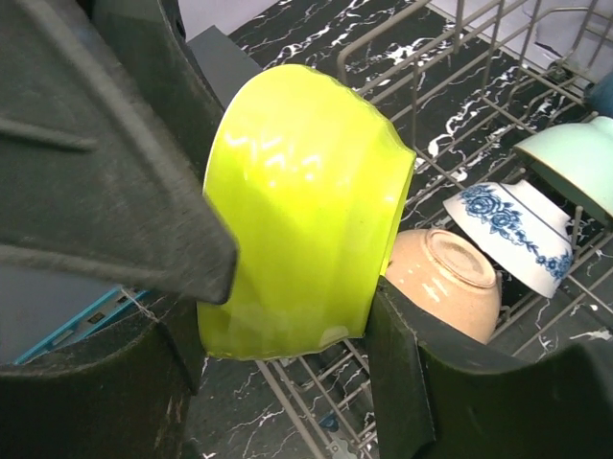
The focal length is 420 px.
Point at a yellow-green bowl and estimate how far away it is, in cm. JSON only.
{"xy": [307, 177], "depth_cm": 10.6}
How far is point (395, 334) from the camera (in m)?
0.095
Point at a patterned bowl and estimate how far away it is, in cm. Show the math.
Pixel: (510, 219)
Edges: (471, 186), (568, 269)
Size in the image = √((568 - 471)² + (269 - 186)²) = 128 px
Actual size ≈ 9.7 cm
Depth = focal length · actual size / size in the image = 420 · 9.7 / 128 = 31.8 cm
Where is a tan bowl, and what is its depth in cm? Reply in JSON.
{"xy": [439, 272], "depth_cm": 28.1}
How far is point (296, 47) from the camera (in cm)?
62.2
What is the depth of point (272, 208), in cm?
10.6
